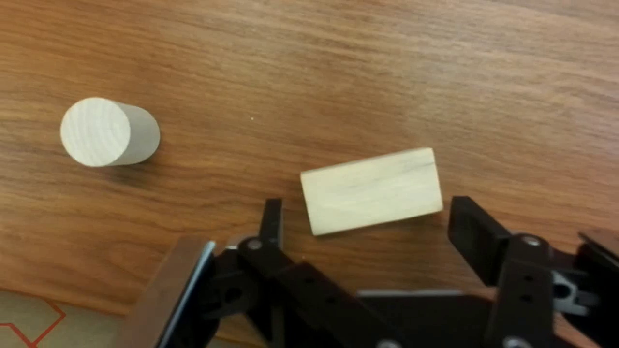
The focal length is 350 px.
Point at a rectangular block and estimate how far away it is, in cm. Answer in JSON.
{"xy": [372, 191], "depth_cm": 16.6}
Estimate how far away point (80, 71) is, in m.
0.18
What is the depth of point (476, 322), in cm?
8.6
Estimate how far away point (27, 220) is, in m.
0.19
